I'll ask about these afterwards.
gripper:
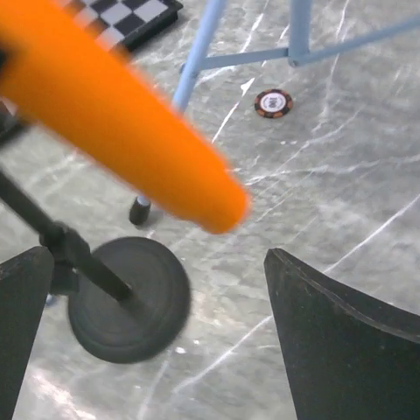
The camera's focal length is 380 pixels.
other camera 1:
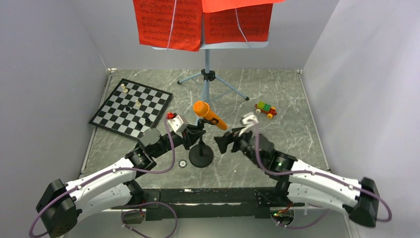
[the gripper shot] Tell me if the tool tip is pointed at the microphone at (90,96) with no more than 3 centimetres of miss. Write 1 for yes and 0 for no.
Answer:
0
